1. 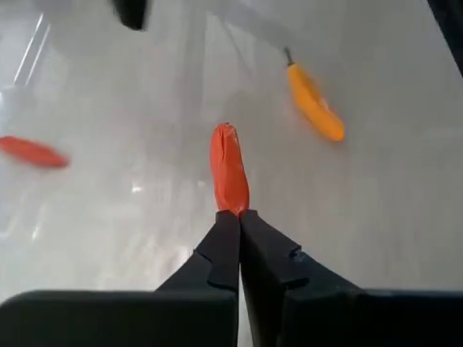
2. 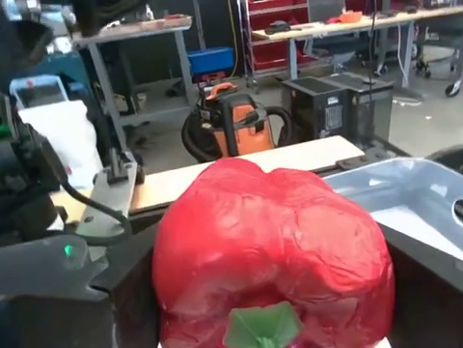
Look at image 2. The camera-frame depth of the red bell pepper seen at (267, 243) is 7 centimeters.
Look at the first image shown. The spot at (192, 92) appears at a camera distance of 22 centimeters.
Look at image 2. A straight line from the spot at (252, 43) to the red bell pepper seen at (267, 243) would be 358 centimeters long.
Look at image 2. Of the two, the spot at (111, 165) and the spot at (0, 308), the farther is the spot at (111, 165).
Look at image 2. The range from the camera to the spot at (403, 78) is 321 centimeters.
